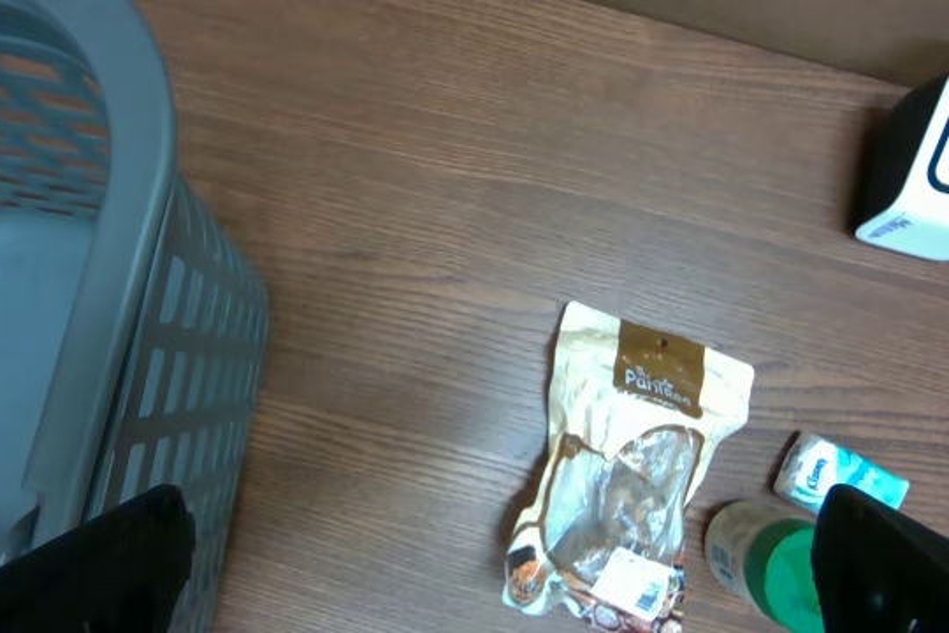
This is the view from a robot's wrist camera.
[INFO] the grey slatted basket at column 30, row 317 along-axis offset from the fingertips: 28.9 cm
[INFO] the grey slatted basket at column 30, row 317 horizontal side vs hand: Left
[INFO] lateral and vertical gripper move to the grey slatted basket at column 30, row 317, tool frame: 31.5 cm to the left, 10.4 cm down
